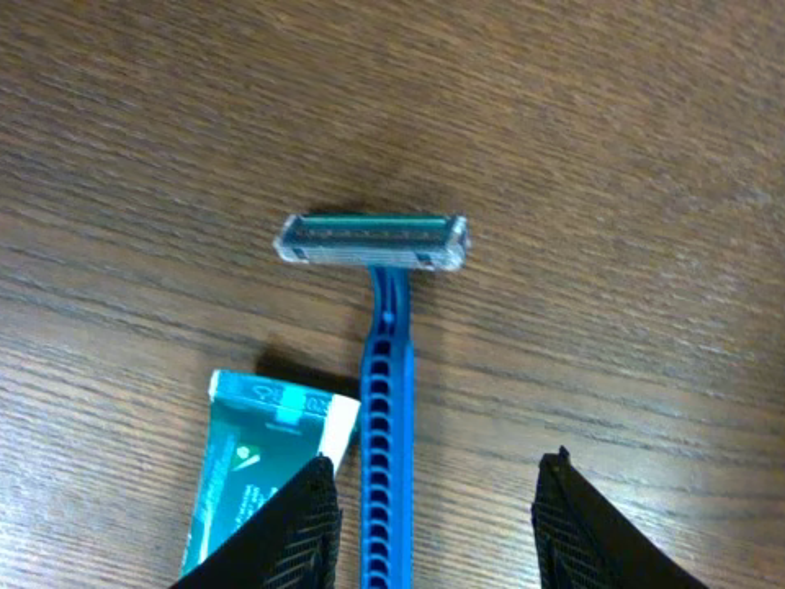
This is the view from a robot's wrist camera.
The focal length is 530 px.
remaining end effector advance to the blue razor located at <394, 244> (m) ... 0.031
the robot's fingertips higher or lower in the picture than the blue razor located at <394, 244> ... lower
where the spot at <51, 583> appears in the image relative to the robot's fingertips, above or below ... below
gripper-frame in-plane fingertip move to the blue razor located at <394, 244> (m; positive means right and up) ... [-0.009, 0.034]
